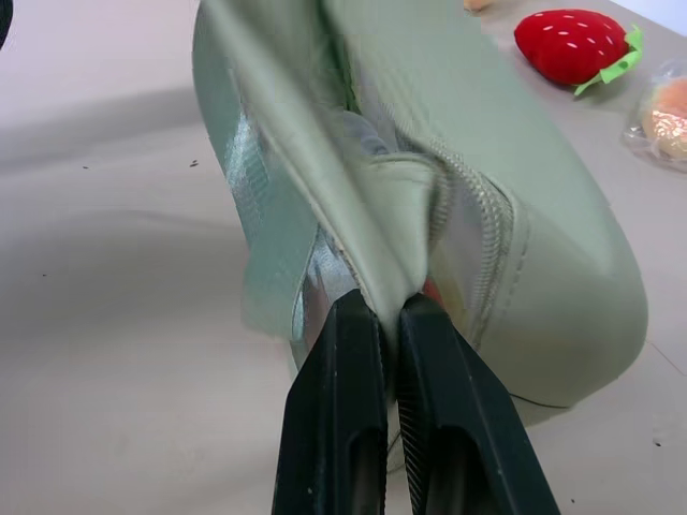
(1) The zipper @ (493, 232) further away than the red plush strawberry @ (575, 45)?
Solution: no
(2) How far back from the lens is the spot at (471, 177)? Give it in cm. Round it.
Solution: 9
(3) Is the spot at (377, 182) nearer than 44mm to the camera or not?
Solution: no
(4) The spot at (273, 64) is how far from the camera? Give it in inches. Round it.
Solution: 4
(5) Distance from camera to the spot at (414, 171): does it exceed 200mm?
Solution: no
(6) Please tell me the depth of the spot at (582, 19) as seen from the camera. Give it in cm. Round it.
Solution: 40
